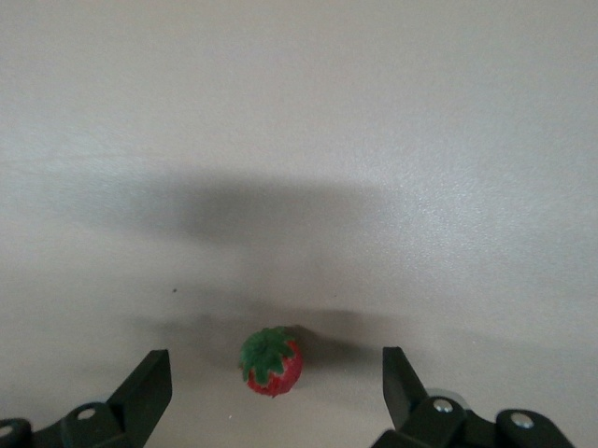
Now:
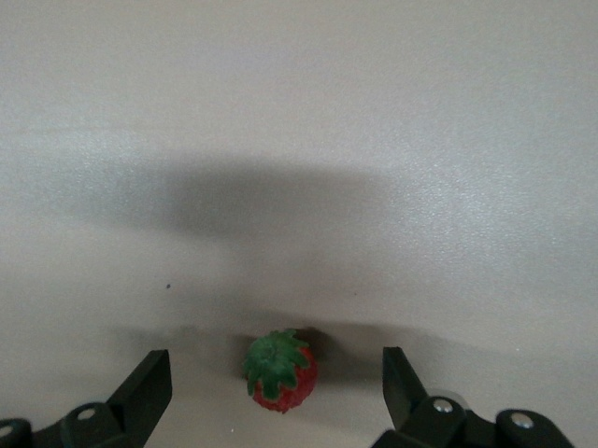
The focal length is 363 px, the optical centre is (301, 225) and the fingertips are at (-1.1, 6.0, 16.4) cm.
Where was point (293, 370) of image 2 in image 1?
[281, 360]
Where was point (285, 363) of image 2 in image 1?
[274, 354]
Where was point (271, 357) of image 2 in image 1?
[262, 349]
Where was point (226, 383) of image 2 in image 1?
[224, 371]
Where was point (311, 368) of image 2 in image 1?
[297, 358]
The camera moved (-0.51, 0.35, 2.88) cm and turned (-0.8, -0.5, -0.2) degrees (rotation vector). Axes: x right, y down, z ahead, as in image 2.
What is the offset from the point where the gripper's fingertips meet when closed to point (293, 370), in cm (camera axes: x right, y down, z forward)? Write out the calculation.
In image 1: (281, 360)
Lens distortion: small
Corrected for the turn = (281, 360) rotated by (0.8, 0.5, 0.2) degrees = (284, 354)
Parallax in y = 354 - 370 = -16 px
Pixels from centre = 354 - 225 = 129 px
Depth = (focal length × move down - pixels from centre × move ahead) / parallax = (363 × 0.35 - 129 × 2.88) / (-16) = (127.05 - 371.52) / (-16) = -244.47 / (-16) = 15.3 cm
Right of the camera = (x - centre x) × depth / focal length = (293 - 301) × 15.3 / 363 = -0.3 cm
Down from the camera = (y - centre y) × depth / focal length = (370 - 225) × 15.3 / 363 = 6.1 cm
From the fingertips = (right, down, depth) - fingertips = (-0.3, 6.1, 15.3) - (-1.1, 6.0, 16.4) = (0.8, 0.1, -1.1) cm
Is that point where the fingertips would close? yes
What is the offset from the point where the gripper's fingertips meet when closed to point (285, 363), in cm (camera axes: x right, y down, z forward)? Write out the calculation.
In image 1: (274, 354)
Lens distortion: small
Corrected for the turn = (274, 354) rotated by (0.8, 0.5, 0.2) degrees = (277, 348)
Parallax in y = 348 - 363 = -15 px
Pixels from centre = 348 - 225 = 123 px
Depth = (focal length × move down - pixels from centre × move ahead) / parallax = (363 × 0.35 - 123 × 2.88) / (-15) = (127.05 - 354.24) / (-15) = -227.19 / (-15) = 15.1 cm
Right of the camera = (x - centre x) × depth / focal length = (285 - 301) × 15.1 / 363 = -0.7 cm
Down from the camera = (y - centre y) × depth / focal length = (363 - 225) × 15.1 / 363 = 5.7 cm
From the fingertips = (right, down, depth) - fingertips = (-0.7, 5.7, 15.1) - (-1.1, 6.0, 16.4) = (0.4, -0.3, -1.3) cm
Is that point where the fingertips would close? yes
